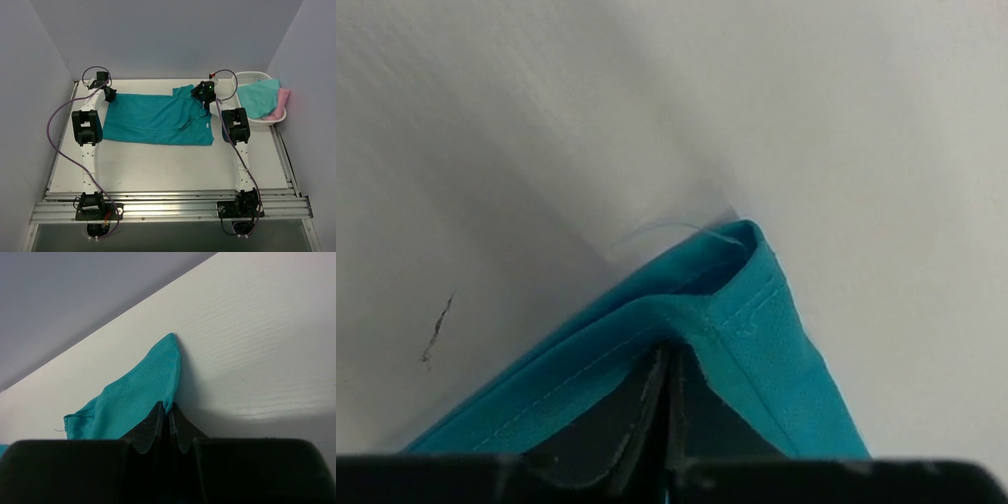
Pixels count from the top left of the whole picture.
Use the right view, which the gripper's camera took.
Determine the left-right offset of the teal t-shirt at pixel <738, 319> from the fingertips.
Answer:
right by 0.017 m
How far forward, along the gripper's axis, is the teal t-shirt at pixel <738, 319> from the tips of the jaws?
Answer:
about 0.010 m
